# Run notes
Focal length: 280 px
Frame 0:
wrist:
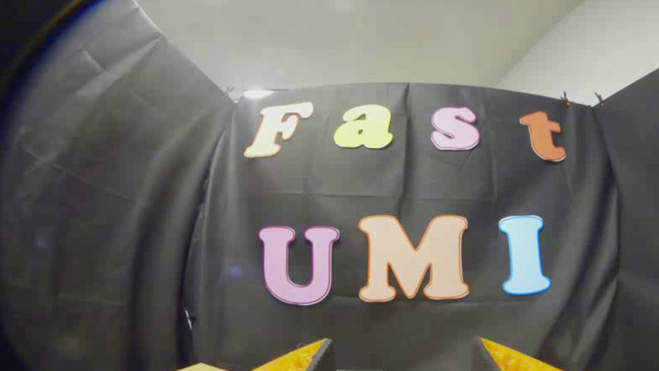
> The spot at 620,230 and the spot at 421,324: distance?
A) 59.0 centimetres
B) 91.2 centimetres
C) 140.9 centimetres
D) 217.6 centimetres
B)
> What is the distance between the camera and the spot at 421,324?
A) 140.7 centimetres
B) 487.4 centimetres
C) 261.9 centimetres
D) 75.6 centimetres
D)
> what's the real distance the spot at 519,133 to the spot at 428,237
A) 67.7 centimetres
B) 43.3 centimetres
A)
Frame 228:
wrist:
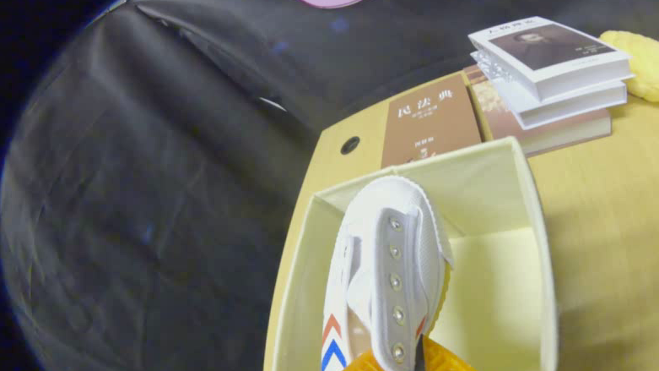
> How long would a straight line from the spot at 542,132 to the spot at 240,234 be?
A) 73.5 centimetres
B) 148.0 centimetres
A)
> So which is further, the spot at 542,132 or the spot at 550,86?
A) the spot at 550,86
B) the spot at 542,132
B)
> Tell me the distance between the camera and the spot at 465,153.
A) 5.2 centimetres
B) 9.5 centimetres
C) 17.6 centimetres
C)
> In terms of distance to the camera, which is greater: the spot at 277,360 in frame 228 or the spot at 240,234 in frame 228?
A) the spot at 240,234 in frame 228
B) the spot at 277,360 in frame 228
A)
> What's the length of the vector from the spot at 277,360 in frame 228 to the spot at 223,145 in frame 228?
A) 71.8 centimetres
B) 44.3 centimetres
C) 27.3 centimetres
A)
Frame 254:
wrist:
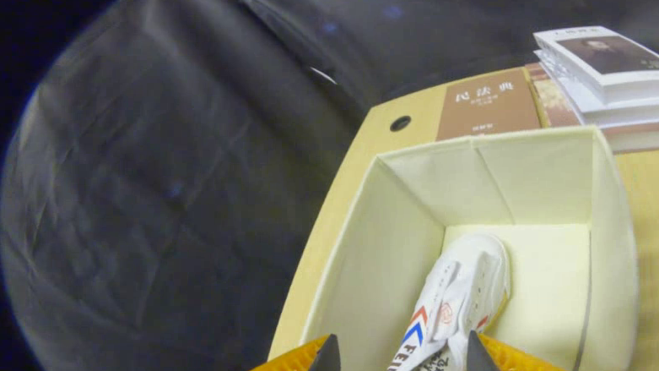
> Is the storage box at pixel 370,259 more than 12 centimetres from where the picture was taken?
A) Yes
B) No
A)
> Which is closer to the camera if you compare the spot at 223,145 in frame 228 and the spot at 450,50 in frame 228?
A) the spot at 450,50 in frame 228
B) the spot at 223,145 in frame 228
A)
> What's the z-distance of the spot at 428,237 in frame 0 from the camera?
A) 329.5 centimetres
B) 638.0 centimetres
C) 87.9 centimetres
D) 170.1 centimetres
C)
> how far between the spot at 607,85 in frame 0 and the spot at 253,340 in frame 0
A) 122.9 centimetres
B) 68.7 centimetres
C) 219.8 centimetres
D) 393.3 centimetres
C)
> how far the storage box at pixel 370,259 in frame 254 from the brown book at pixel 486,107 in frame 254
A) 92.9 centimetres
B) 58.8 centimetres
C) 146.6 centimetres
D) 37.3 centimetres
D)
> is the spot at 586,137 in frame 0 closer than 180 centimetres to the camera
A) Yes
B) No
A)
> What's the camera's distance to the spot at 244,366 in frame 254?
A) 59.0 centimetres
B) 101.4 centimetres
A)
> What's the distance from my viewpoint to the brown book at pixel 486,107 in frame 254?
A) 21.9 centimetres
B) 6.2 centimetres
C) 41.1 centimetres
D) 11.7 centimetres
C)
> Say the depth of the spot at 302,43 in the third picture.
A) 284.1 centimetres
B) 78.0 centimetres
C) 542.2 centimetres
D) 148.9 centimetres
B)
